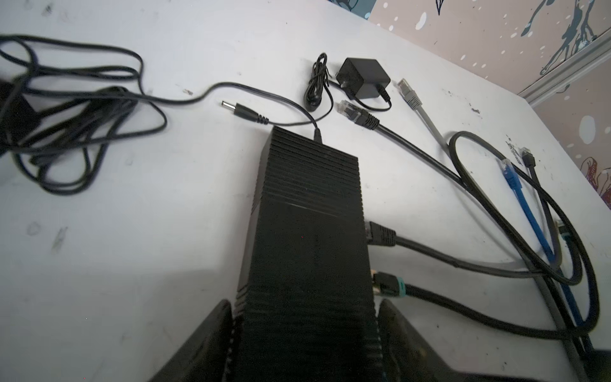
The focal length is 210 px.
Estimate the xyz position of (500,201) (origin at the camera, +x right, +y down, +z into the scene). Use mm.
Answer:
(248, 18, 272)

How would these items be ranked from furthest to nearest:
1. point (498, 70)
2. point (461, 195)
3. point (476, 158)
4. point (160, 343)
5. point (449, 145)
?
1. point (498, 70)
2. point (476, 158)
3. point (449, 145)
4. point (461, 195)
5. point (160, 343)

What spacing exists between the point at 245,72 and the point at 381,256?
0.601 ft

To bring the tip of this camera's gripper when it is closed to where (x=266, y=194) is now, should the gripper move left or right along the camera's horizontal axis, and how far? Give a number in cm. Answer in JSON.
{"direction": "left", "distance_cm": 1.9}

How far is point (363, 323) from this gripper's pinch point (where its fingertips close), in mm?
32

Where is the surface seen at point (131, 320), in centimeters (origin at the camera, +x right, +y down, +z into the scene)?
(-7.5, 5.4, 9.3)

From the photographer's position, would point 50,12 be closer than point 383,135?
Yes

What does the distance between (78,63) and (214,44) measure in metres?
0.097

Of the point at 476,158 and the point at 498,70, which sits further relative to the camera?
the point at 498,70

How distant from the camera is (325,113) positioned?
21.0 centimetres

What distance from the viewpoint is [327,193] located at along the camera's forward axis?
130 millimetres

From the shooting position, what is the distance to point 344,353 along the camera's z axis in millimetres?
92

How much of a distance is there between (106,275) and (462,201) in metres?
0.300

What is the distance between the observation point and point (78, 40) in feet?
0.462

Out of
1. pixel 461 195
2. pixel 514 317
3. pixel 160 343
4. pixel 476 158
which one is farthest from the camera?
pixel 476 158

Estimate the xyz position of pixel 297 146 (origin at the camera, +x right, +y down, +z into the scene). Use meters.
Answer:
(-0.004, -0.024, 0.138)

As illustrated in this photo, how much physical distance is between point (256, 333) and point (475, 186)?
0.273 meters

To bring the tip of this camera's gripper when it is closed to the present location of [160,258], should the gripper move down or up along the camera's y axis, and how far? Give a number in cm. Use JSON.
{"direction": "up", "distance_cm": 1.7}

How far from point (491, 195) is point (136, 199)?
35.9cm

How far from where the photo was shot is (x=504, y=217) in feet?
0.852

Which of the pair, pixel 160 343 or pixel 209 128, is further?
pixel 209 128

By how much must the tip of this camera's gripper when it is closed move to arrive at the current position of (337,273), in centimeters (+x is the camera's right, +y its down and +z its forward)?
(1.7, -1.0, 1.4)

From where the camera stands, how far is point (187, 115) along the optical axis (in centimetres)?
14.9

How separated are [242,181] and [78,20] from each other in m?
0.155

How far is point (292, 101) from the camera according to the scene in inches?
7.87

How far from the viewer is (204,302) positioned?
0.106m

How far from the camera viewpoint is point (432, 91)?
0.346m
